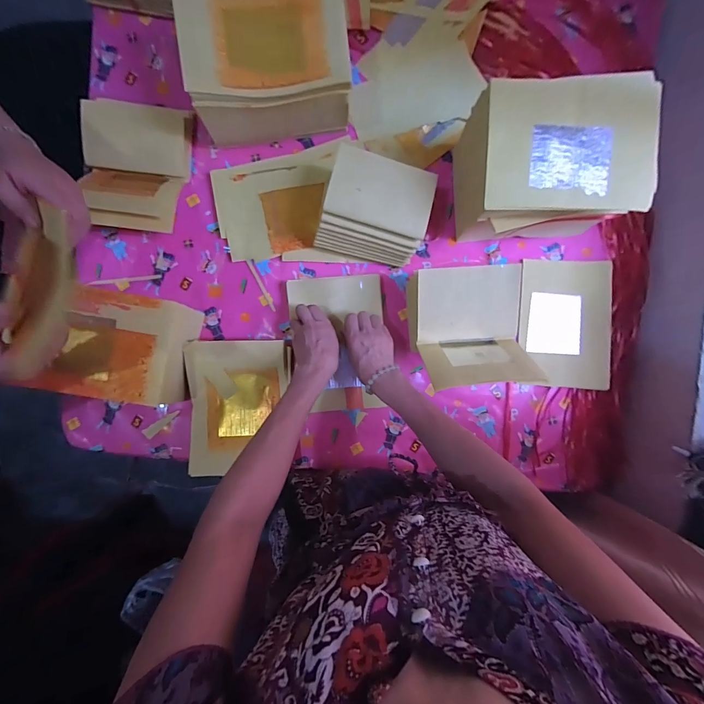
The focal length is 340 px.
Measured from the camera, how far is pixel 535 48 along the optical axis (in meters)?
0.594

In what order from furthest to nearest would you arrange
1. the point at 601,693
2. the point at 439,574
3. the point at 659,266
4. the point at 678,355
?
the point at 659,266
the point at 678,355
the point at 439,574
the point at 601,693

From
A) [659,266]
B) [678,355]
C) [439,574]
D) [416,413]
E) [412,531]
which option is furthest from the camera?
[659,266]

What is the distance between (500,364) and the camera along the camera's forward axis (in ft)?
1.622

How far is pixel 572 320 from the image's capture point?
0.628 metres

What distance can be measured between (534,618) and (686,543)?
416 millimetres

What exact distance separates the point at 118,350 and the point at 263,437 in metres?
0.268

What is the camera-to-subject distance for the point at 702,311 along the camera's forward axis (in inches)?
20.32

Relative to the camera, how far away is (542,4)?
61.3 centimetres

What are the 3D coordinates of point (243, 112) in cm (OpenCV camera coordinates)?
(-16.1, -35.6, 51.2)

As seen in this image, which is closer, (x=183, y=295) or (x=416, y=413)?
(x=416, y=413)

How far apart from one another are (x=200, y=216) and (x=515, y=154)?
505 mm

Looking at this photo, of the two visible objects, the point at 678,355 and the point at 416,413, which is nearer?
the point at 416,413

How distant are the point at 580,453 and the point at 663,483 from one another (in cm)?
11.8

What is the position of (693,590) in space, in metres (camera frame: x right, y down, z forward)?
(0.408, 0.285, 0.412)

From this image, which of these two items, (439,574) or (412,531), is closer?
(439,574)

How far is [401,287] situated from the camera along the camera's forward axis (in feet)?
2.057

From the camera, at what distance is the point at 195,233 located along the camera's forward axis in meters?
0.605

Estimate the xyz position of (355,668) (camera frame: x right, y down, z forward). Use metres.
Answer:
(0.002, 0.183, 0.199)

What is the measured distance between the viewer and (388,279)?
62.5cm

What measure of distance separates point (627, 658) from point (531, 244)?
1.969 ft

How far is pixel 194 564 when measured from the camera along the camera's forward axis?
0.301 meters

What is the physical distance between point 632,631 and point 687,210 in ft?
2.132
